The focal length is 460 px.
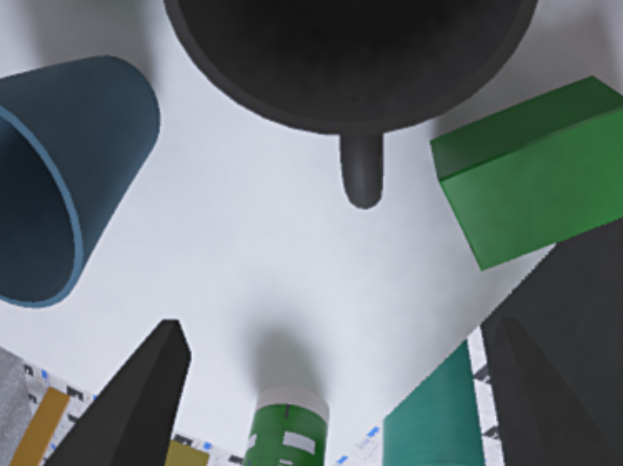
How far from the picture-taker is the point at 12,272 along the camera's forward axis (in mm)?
162

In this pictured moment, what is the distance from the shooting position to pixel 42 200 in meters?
0.190

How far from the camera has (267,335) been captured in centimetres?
27.2

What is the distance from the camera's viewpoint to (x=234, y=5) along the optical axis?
10.6cm

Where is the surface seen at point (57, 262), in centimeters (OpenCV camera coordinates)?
(-10.3, 0.9, 16.8)

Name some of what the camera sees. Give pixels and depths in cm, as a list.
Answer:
- cup (12, 188): 17.9 cm
- block (543, 170): 14.9 cm

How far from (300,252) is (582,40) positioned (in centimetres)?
16.6

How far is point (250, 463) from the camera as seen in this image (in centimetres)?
25.3

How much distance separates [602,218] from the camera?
15.5 cm

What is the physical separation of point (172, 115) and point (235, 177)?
1.66 inches

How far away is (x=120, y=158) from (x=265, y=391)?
0.653 ft

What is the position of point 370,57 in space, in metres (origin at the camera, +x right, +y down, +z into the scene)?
(0.018, -0.058, 0.143)

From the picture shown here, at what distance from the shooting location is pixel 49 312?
0.293 meters

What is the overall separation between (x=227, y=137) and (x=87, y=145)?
78 millimetres

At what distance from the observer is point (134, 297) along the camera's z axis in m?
0.270
